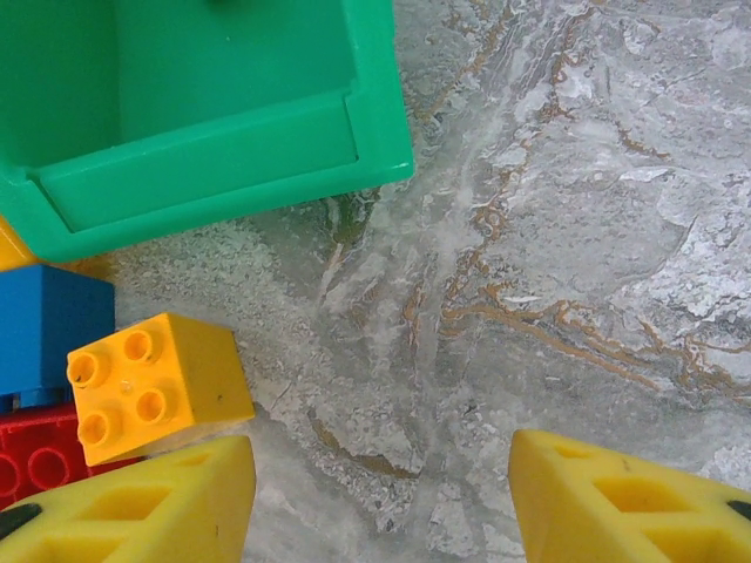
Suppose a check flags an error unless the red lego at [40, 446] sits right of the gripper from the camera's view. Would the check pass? no
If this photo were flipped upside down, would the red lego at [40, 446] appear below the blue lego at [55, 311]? no
